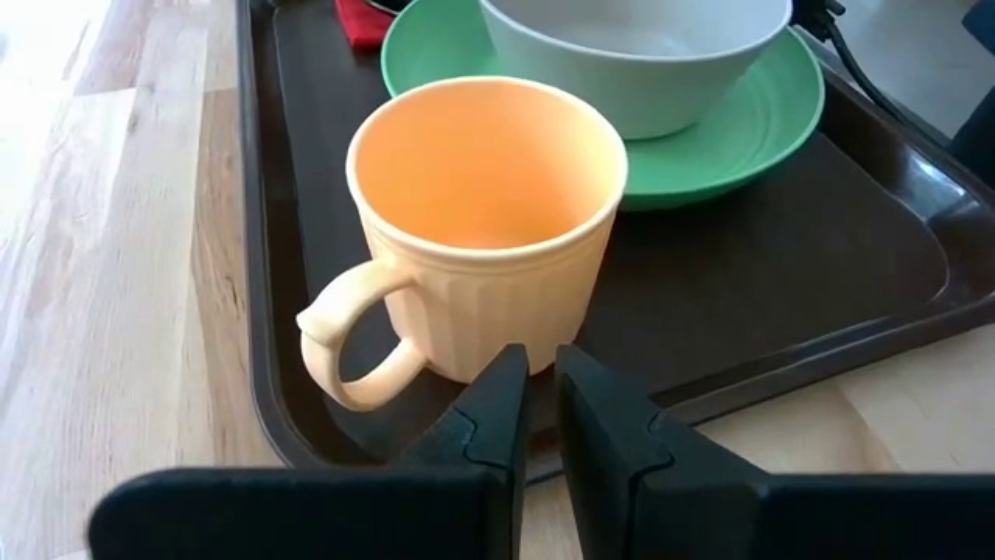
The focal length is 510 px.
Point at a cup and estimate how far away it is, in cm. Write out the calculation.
Pixel: (488, 168)
Edges: (427, 364), (513, 78)
Size in pixels = sqrt((513 - 427)**2 + (364 - 78)**2) = 299 px
Actual size ~ 10.9 cm
Distance = focal length * actual size / size in pixels = 510 * 10.9 / 299 = 18.6 cm
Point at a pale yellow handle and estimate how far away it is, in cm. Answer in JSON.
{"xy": [364, 285], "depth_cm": 14.1}
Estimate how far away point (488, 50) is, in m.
0.353
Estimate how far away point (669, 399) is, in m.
0.199
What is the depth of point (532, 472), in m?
0.174
